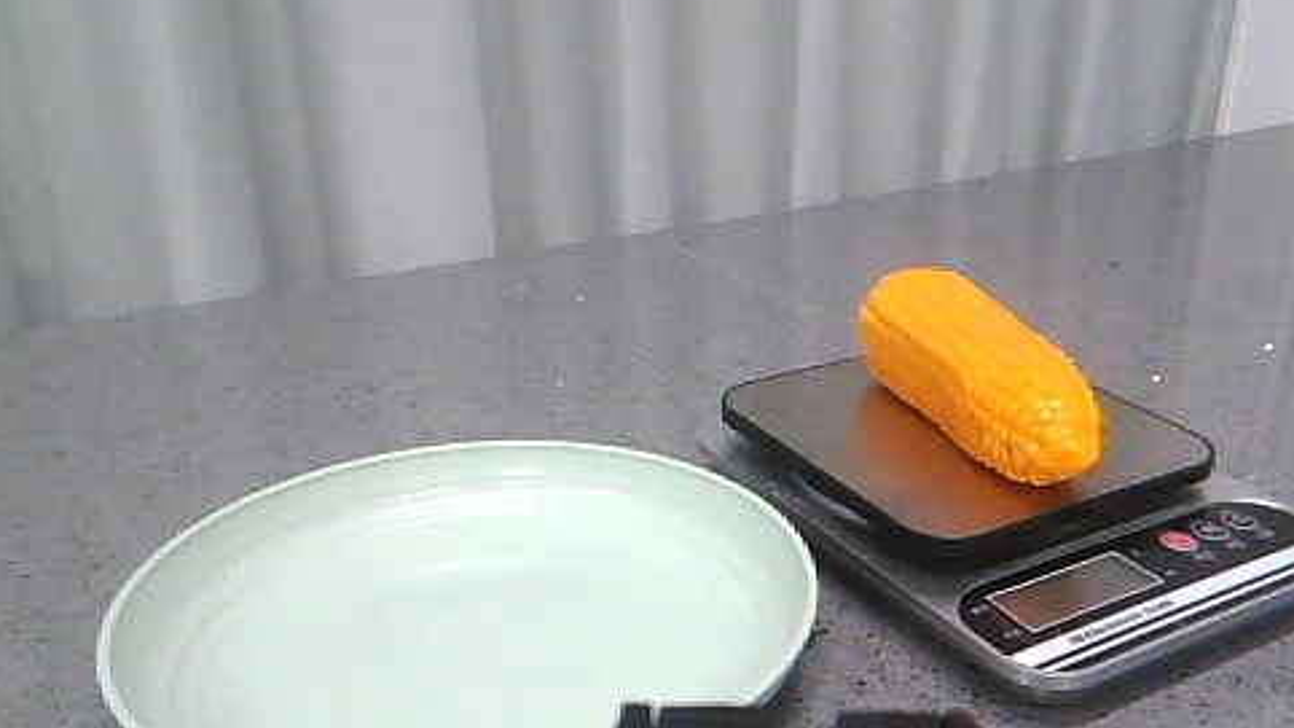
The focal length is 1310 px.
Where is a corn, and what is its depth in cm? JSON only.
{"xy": [1002, 390], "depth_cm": 42.1}
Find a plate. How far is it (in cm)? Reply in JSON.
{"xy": [401, 646], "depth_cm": 39.2}
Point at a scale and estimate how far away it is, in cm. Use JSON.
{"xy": [1075, 584], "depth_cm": 40.0}
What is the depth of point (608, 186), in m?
0.82
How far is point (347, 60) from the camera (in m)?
0.71
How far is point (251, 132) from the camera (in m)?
0.69
